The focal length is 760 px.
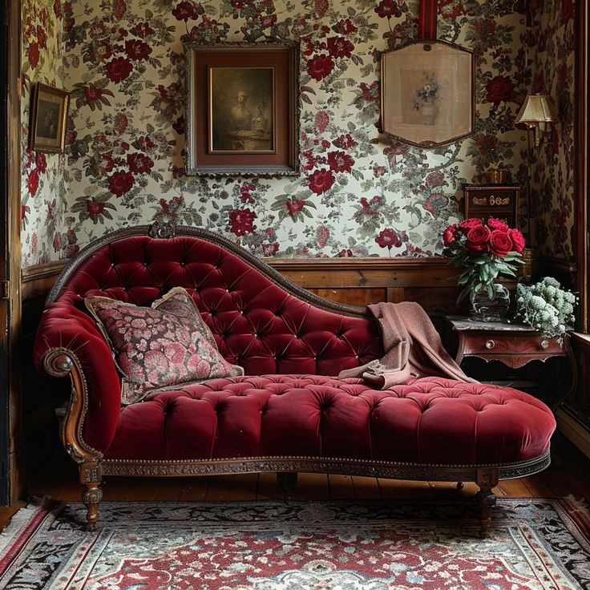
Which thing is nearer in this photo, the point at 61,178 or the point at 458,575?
the point at 458,575

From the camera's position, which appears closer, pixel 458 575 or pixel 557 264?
pixel 458 575

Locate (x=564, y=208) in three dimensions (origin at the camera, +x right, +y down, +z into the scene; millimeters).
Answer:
(1335, -427, 3762)

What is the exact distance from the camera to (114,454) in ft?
9.65

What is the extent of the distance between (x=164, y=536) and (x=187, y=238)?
152cm

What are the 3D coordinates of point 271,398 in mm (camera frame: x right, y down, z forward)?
(-95, 415, 3064)

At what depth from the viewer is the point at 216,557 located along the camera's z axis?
267 centimetres

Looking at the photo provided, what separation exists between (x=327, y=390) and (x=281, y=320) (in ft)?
2.32

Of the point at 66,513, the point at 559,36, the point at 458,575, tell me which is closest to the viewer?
the point at 458,575

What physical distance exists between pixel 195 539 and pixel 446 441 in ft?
3.28

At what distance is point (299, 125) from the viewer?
13.3 ft

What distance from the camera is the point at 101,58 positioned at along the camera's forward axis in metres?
4.03

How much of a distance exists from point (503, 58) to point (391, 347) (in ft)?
5.58

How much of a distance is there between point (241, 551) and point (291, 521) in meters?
0.32

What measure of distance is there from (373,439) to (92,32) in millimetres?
2630

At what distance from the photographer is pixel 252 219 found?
4.10 m

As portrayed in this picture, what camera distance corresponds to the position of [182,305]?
3.56m

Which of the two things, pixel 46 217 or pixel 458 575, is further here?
pixel 46 217

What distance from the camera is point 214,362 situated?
3439 mm

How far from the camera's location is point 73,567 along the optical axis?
8.52 feet

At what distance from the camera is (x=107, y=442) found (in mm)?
2896

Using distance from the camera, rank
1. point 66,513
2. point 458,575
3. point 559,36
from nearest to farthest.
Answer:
point 458,575, point 66,513, point 559,36

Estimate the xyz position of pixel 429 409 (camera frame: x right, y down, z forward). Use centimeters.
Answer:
(51, 44, 291)
